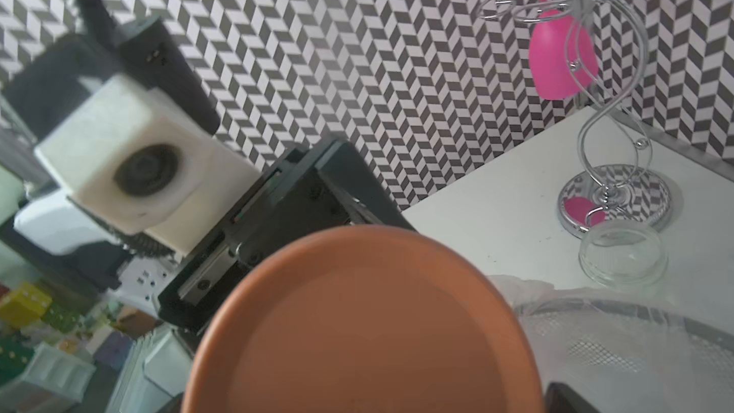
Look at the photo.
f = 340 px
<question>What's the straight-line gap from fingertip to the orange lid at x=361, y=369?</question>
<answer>2.2 cm</answer>
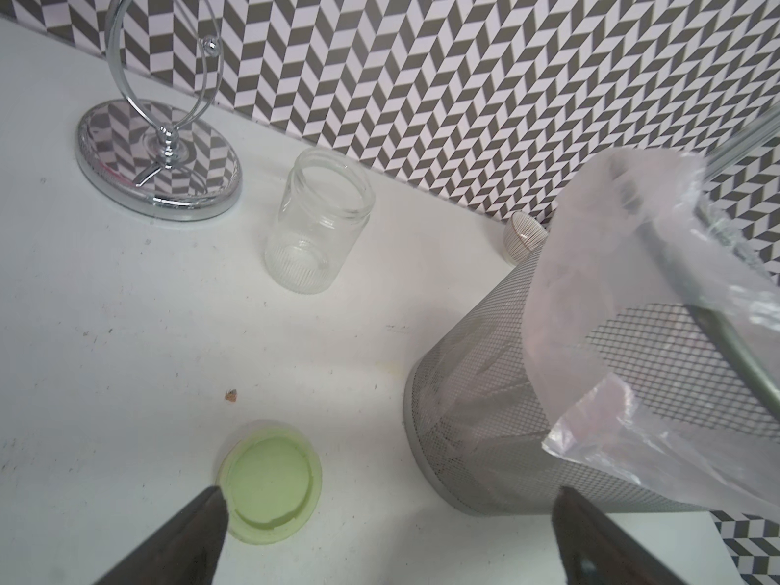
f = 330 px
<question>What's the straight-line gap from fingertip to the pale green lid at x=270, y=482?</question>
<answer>20.6 cm</answer>
